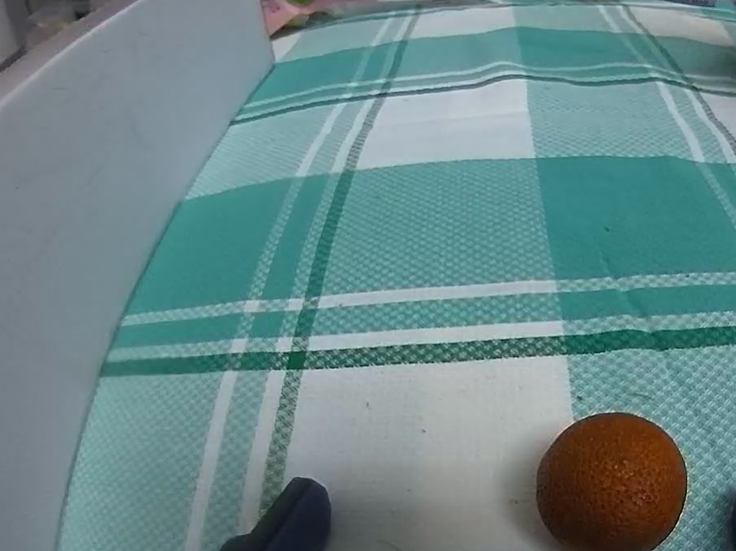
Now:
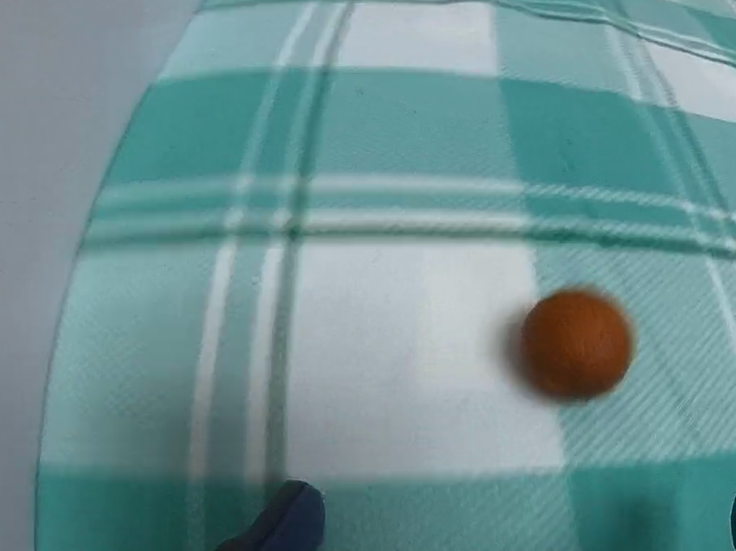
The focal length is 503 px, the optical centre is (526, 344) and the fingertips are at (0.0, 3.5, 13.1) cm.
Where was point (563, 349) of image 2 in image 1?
[589, 497]
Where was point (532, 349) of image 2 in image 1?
[553, 497]
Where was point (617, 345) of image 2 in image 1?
[664, 483]
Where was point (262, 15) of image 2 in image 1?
[290, 123]
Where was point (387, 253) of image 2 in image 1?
[394, 377]
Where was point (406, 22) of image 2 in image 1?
[435, 111]
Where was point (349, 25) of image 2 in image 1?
[375, 123]
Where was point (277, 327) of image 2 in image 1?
[270, 467]
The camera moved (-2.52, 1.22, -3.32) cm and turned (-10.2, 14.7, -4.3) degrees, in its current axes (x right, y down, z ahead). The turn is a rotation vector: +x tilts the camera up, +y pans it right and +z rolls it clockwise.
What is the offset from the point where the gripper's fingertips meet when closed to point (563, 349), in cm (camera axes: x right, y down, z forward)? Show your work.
Match in image 1: (589, 497)
Lens distortion: small
Without the rotation = (589, 497) rotated by (10.2, -14.7, 4.3) degrees = (451, 403)
Disparity in x = 451 - 563 = -112 px
Pixels from centre = 451 - 526 = -75 px
Depth = (focal length × move right - pixels from centre × move ahead) / disparity = (503 × (-2.52) - (-75) × (-3.32)) / (-112) = (-1267.56 - 249) / (-112) = -1516.56 / (-112) = 13.5 cm
Right of the camera = (x - centre x) × depth / focal length = (563 - 526) × 13.5 / 503 = 1.0 cm
Down from the camera = (y - centre y) × depth / focal length = (349 - 344) × 13.5 / 503 = 0.1 cm
Offset = (right, down, depth) - fingertips = (1.0, 0.1, 13.5) - (0.0, 3.5, 13.1) = (1.0, -3.4, 0.4) cm
Between the fingers? no
